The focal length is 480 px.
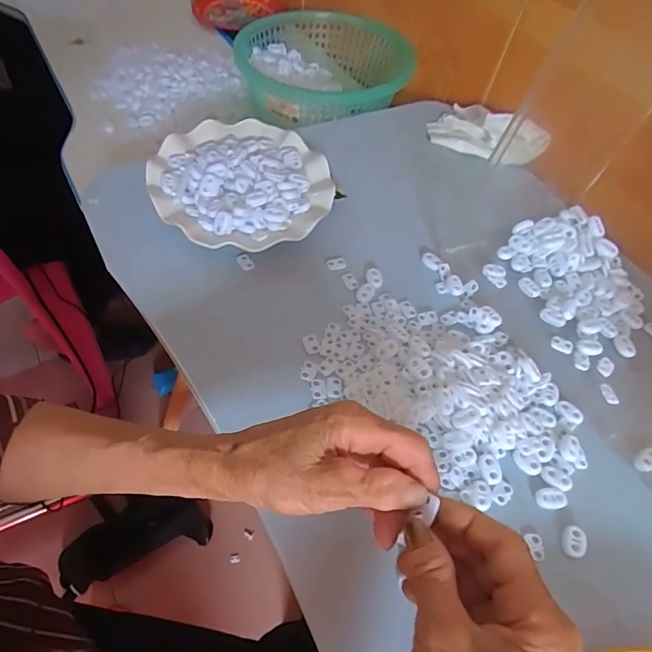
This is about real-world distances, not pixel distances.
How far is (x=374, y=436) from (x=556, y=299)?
1.000ft

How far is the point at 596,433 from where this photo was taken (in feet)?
1.312

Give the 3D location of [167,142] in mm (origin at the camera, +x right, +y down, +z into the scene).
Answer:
(-170, -190, 511)

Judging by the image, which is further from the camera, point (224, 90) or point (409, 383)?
point (224, 90)

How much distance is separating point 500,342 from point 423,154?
0.269 m

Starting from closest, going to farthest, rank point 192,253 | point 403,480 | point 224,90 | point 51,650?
point 403,480
point 51,650
point 192,253
point 224,90

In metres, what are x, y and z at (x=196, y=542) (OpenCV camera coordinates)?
(-0.279, 0.464, 0.950)

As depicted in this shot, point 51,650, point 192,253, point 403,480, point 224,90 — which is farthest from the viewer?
point 224,90

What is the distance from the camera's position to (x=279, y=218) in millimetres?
474

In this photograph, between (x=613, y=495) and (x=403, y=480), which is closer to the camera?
(x=403, y=480)

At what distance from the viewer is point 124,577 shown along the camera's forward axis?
88.3 centimetres

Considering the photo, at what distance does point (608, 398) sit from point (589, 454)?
2.14 inches

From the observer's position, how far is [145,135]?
69.8 cm

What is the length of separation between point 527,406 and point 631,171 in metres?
0.260

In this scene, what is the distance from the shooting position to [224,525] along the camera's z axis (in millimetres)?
976

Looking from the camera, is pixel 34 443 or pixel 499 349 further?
pixel 499 349

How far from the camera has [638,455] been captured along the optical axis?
1.283 ft

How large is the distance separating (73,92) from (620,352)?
3.221ft

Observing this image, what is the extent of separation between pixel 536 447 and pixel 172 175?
41.6 centimetres

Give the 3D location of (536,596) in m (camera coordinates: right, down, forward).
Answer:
(0.092, 0.120, 0.210)

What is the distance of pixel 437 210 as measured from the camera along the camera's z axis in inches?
21.25

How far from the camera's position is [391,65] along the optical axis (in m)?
0.765

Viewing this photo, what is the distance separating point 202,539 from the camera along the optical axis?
95.3 cm
